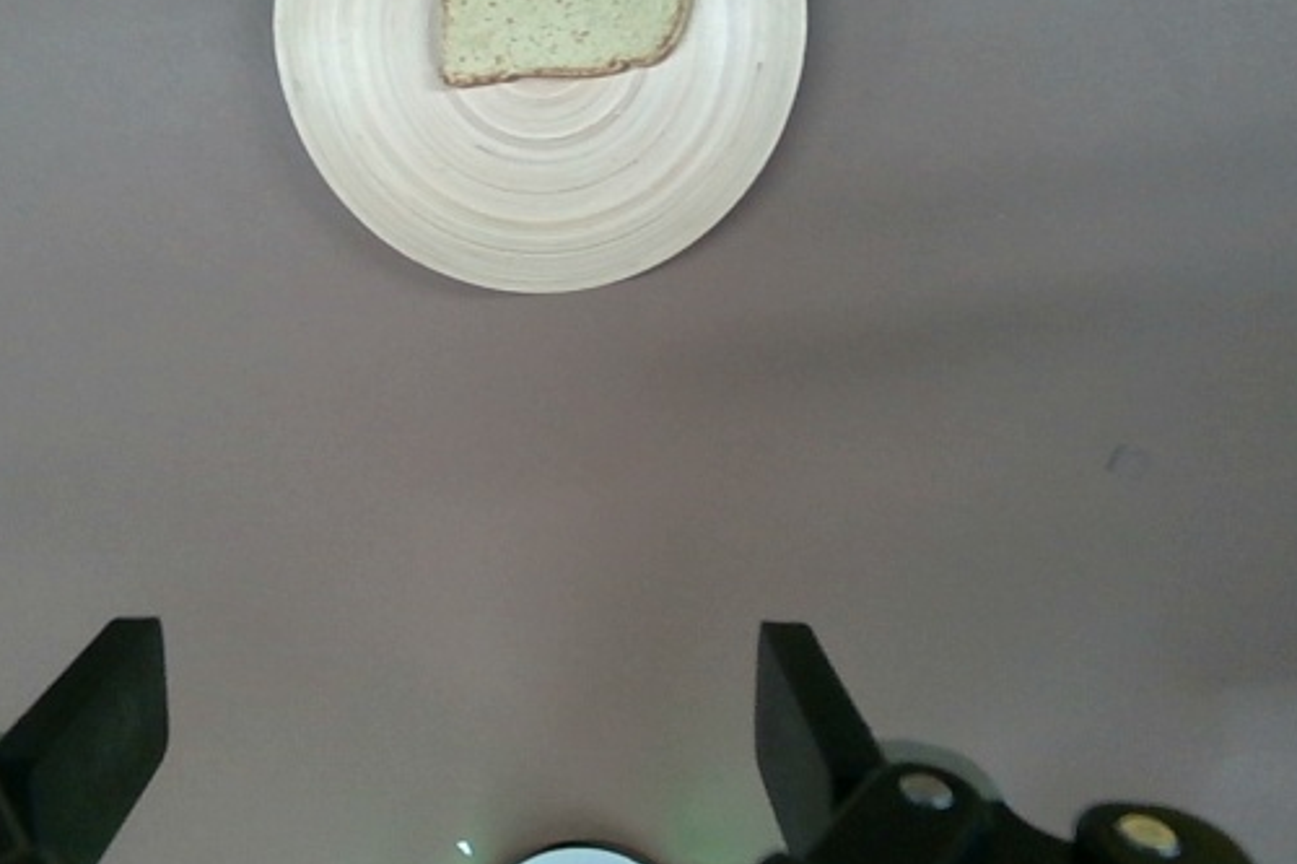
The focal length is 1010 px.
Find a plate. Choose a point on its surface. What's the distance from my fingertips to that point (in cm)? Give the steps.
Where the fingertips would meet: at (461, 682), depth ≈ 16.4 cm
Plate: at (535, 185), depth ≈ 61.2 cm
Forward = object depth - fingertip depth = 61.2 - 16.4 = 44.8 cm
Right of the fingertips ≈ 1.7 cm
Down from the fingertips ≈ -13.3 cm
Total distance = √(forward² + right² + down²) = √(44.8² + 1.7² + (-13.3)²) = 46.8 cm
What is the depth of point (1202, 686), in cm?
67.6
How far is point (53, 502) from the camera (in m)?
0.68
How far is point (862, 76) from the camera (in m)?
0.61
